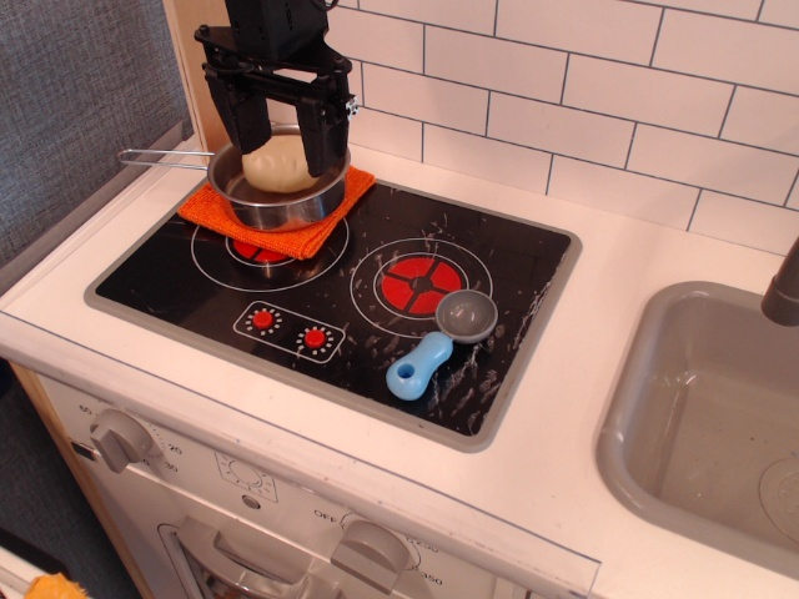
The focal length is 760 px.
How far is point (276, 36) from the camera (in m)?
0.375
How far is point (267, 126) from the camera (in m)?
0.453
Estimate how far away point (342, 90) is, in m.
0.380
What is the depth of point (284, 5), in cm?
37.2
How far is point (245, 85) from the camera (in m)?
0.415
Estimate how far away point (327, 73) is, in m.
0.371
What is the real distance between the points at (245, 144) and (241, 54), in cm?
6.3
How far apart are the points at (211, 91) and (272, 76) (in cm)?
3.8
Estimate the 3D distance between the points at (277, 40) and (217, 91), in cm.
5.8
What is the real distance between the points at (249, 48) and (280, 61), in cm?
1.8
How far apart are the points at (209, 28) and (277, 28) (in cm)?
6.3
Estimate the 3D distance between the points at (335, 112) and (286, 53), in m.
0.039
